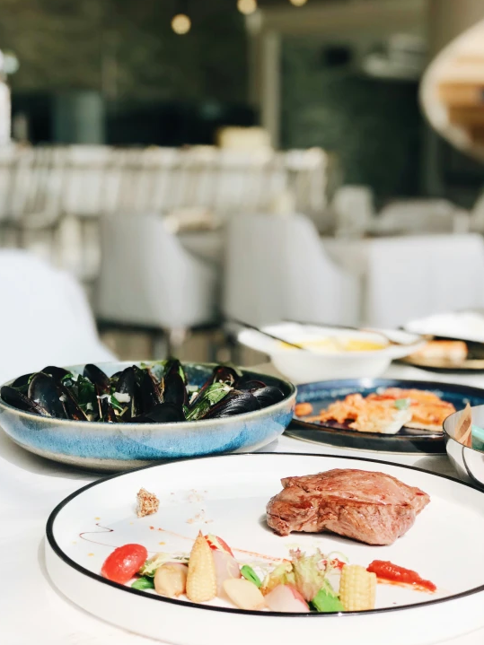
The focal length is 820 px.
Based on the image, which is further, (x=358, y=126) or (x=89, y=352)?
(x=358, y=126)

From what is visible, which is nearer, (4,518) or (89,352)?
(4,518)

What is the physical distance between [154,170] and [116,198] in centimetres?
38

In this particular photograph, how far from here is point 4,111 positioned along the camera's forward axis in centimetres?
704

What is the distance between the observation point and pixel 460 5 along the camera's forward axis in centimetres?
149

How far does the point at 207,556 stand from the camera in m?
0.45

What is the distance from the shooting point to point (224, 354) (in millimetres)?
3904

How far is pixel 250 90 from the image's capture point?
9829mm

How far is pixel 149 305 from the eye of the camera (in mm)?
3483

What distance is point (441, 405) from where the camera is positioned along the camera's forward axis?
89cm

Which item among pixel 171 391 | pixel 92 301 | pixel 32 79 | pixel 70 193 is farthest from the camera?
pixel 32 79

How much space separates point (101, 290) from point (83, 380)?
117 inches

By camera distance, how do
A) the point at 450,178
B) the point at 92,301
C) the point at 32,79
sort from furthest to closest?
the point at 450,178, the point at 32,79, the point at 92,301

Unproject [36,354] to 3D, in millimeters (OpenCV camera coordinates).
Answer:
(-366, 58, 1461)

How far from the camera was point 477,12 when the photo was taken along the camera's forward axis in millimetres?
1461

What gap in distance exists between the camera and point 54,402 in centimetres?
70

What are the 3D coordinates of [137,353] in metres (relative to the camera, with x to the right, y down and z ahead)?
(-0.49, 0.15, 3.84)

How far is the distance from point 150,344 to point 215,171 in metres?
3.13

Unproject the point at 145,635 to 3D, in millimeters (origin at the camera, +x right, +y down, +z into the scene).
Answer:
(-49, 158, 414)

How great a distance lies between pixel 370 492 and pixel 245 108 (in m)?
9.07

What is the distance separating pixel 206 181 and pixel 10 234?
6.13ft

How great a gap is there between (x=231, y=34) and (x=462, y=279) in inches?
272

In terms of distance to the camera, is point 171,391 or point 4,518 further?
point 171,391
